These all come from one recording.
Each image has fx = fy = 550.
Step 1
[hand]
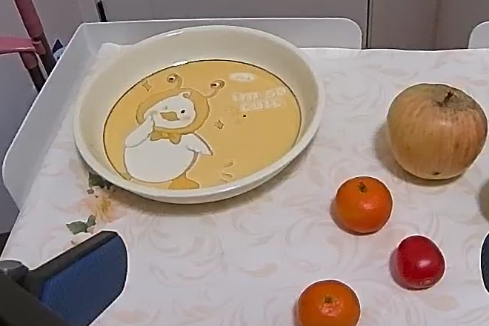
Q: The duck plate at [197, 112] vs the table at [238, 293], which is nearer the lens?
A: the table
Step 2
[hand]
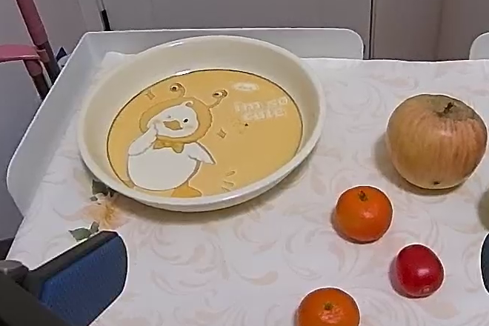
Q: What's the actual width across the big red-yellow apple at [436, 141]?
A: about 2.8 inches
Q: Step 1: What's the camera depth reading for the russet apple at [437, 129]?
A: about 14.3 inches
